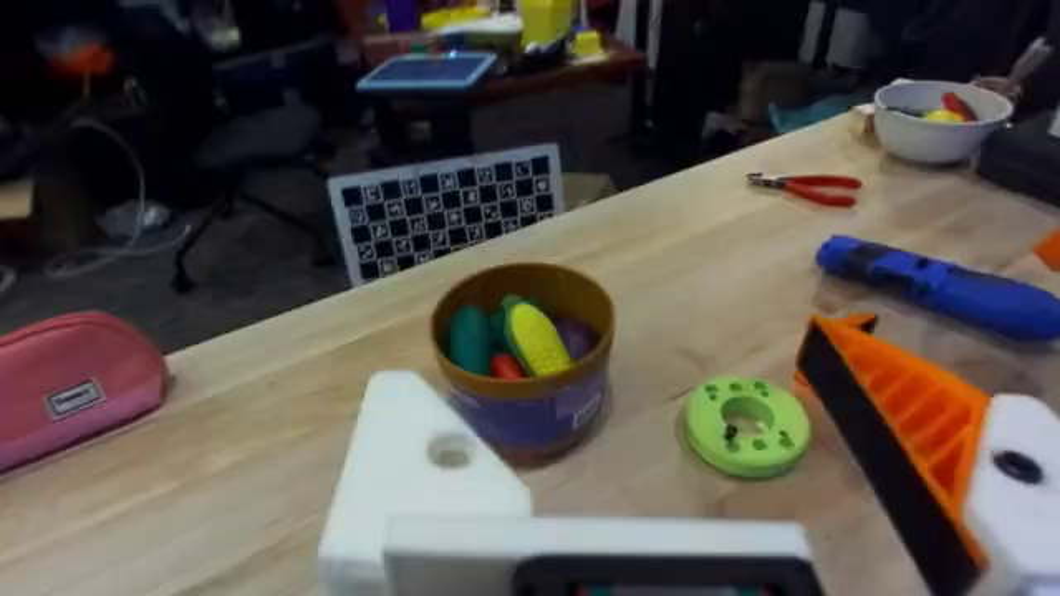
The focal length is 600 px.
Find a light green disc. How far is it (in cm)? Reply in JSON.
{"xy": [746, 416], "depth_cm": 47.5}
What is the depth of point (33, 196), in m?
2.561
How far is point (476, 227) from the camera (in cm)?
171.3
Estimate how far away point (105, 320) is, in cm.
50.5
